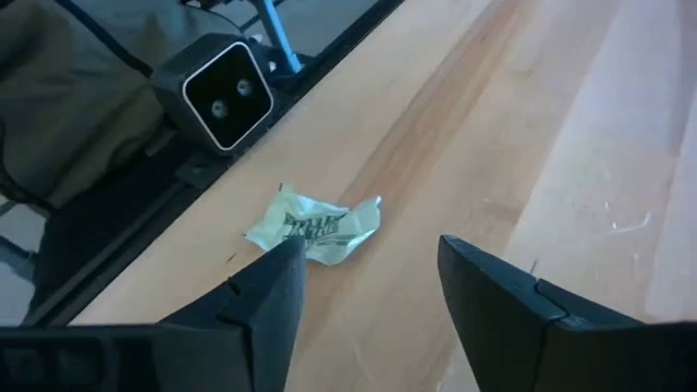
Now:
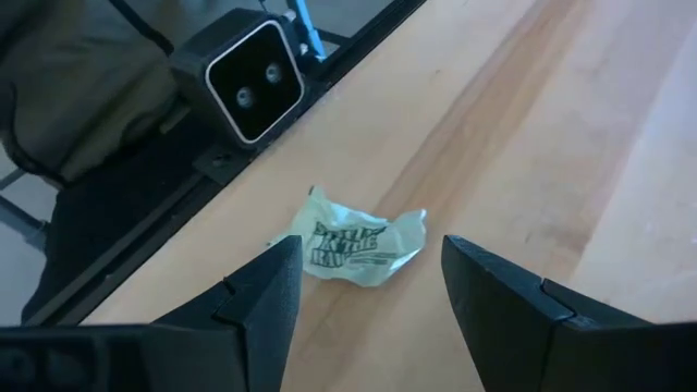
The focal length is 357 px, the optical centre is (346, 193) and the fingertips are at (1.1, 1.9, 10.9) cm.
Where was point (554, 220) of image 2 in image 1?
[493, 199]
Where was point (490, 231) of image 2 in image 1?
[438, 212]
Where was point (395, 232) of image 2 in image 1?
[354, 217]
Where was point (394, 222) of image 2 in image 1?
[354, 209]
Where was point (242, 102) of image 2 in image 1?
[217, 114]
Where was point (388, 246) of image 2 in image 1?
[348, 229]
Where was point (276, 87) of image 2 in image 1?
[247, 100]
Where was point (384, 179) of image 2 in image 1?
[346, 174]
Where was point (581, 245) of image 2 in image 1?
[515, 218]
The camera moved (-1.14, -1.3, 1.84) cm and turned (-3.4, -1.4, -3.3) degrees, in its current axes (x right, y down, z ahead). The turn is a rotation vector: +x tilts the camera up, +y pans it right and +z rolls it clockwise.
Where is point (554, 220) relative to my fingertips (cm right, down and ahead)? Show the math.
Same point in image 1: (493, 199)
Lens distortion: small
Corrected for the turn = (493, 199) rotated by (3.4, 1.4, 3.3) degrees = (503, 187)
Disparity in x = 503 - 554 = -51 px
Pixels from centre = 503 - 346 = 157 px
Depth = (focal length × move right - pixels from centre × move ahead) / disparity = (357 × (-1.14) - 157 × 1.84) / (-51) = (-406.98 - 288.88) / (-51) = -695.86 / (-51) = 13.6 cm
Right of the camera = (x - centre x) × depth / focal length = (554 - 346) × 13.6 / 357 = 7.9 cm
Down from the camera = (y - centre y) × depth / focal length = (220 - 193) × 13.6 / 357 = 1.0 cm
From the fingertips = (right, down, depth) - fingertips = (7.9, 1.0, 13.6) - (1.1, 1.9, 10.9) = (6.8, -0.9, 2.7) cm
Would the fingertips close on that exact spot? no
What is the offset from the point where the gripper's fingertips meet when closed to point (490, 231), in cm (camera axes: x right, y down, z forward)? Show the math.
Same point in image 1: (438, 212)
Lens distortion: small
Corrected for the turn = (438, 212) rotated by (3.4, 1.4, 3.3) degrees = (447, 196)
Disparity in x = 447 - 490 = -43 px
Pixels from centre = 447 - 346 = 101 px
Depth = (focal length × move right - pixels from centre × move ahead) / disparity = (357 × (-1.14) - 101 × 1.84) / (-43) = (-406.98 - 185.84) / (-43) = -592.82 / (-43) = 13.8 cm
Right of the camera = (x - centre x) × depth / focal length = (490 - 346) × 13.8 / 357 = 5.6 cm
Down from the camera = (y - centre y) × depth / focal length = (231 - 193) × 13.8 / 357 = 1.5 cm
From the fingertips = (right, down, depth) - fingertips = (5.6, 1.5, 13.8) - (1.1, 1.9, 10.9) = (4.5, -0.4, 2.9) cm
Would the fingertips close on that exact spot? no
